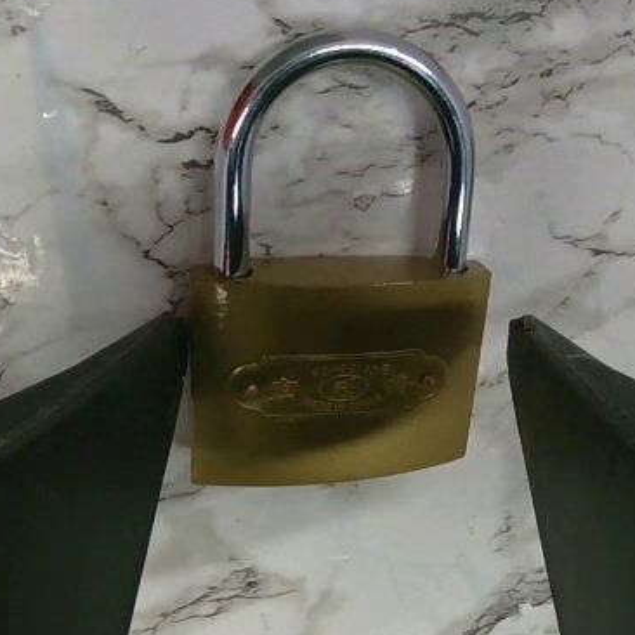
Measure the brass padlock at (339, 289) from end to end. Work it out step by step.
True size ~ 9.7 cm
Edge pixels: (334, 34), (344, 480)
Size in pixels = sqrt((344 - 334)**2 + (480 - 34)**2) = 446 px
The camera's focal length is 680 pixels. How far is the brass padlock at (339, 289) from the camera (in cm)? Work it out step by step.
Depth = focal length * true size / size in pixels = 680 * 9.7 / 446 = 14.8 cm
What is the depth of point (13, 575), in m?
0.080
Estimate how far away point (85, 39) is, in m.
0.129
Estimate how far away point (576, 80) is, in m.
0.159
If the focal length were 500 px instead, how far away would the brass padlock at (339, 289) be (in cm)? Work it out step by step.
Depth = focal length * true size / size in pixels = 500 * 9.7 / 446 = 10.9 cm
